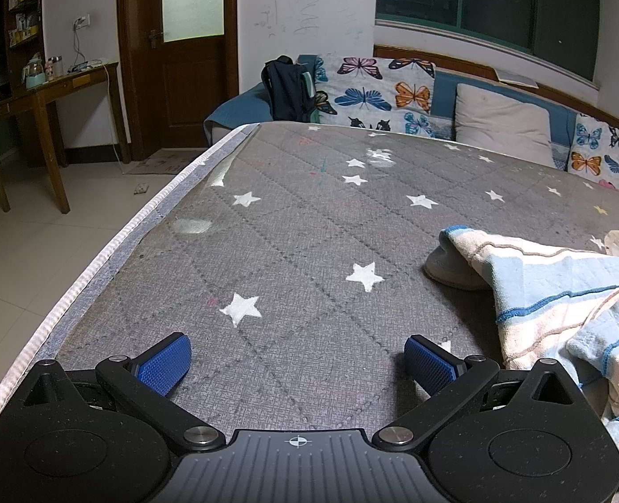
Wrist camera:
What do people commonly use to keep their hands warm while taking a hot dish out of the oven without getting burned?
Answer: Oven mitts
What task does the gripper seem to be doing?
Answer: Probably handling or folding the striped cloth
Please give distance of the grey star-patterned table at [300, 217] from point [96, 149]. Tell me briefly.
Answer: Estimated: 2.596 m.
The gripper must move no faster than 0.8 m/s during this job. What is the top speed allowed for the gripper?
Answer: 0.8 m/s
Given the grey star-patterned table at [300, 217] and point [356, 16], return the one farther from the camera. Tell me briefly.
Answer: I think point [356, 16].
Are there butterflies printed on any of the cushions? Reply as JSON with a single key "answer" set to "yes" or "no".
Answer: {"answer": "yes"}
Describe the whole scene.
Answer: A black two-fingered gripper with blue pads is held over a grey quilted cover with white stars, and a striped cloth lies to the right. Behind it is a blue sofa with patterned and plain cushions and a dark garment. A wooden door and a wooden desk are on the left side of the room.
